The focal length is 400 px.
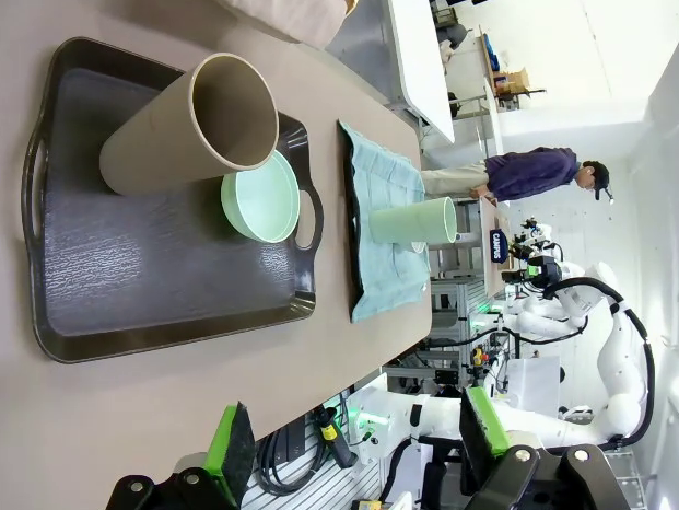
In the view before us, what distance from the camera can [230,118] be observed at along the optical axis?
312 millimetres

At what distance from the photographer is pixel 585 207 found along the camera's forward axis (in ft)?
13.350

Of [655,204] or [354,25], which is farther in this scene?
[655,204]

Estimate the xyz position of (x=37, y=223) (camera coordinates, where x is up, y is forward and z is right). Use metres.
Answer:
(0.027, 0.262, -0.251)

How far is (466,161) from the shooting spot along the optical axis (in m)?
3.917

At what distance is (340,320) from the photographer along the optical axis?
0.683 m

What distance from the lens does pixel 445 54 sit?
3.508m

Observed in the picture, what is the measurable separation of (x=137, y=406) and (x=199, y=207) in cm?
22.4

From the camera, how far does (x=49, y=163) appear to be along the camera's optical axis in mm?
273

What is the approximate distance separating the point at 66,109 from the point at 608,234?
4967mm

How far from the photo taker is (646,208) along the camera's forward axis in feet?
11.716

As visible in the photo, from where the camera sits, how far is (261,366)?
504mm

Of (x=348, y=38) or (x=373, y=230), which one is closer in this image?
(x=373, y=230)

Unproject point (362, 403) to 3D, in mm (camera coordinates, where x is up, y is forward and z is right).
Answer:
(-390, 997, 60)

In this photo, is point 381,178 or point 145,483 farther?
point 381,178

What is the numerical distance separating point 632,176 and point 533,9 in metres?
2.458

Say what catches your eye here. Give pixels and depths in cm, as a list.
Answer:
- tan cup (190,127): 22.9 cm

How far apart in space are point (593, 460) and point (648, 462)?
4731 millimetres
